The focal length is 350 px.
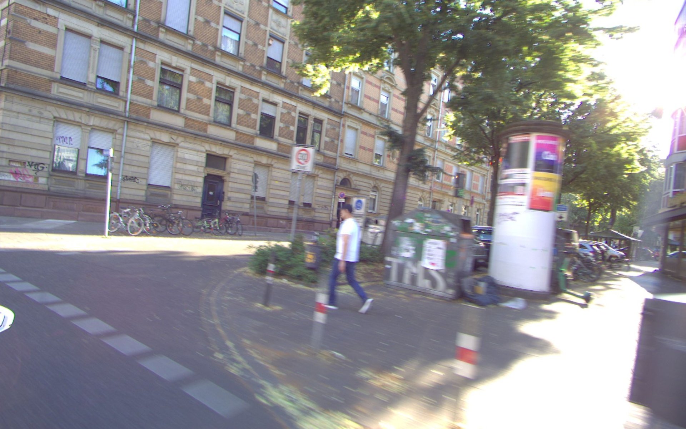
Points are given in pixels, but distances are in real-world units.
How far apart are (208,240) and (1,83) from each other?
977cm

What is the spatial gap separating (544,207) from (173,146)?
55.1ft

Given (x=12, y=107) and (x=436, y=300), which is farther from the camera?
(x=12, y=107)

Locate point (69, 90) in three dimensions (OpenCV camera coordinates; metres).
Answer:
(-11.43, -5.32, 14.67)

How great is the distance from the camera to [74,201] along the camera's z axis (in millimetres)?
15091

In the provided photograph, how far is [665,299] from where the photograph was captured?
2037 mm

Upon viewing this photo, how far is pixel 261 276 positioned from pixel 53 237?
7017mm

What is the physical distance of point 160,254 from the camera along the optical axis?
9.52 metres

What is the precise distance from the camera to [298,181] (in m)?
23.3

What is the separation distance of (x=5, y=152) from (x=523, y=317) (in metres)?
18.3

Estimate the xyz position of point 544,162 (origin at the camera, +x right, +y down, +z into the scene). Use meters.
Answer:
(4.66, -1.39, 8.23)

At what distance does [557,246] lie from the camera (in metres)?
9.85

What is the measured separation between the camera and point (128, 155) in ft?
53.6

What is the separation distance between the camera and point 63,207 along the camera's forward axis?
14.9 m

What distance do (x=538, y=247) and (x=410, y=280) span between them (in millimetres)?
3287

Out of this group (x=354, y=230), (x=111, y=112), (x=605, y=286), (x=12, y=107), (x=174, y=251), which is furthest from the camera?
(x=111, y=112)

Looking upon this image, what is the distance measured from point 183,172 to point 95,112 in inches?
171

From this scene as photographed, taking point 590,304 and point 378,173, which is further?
point 378,173

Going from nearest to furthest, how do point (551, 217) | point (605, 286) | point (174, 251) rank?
point (551, 217), point (174, 251), point (605, 286)

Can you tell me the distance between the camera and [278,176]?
21.9m

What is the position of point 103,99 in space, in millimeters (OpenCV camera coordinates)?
(-10563, -5232, 15456)

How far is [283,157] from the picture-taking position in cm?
2178
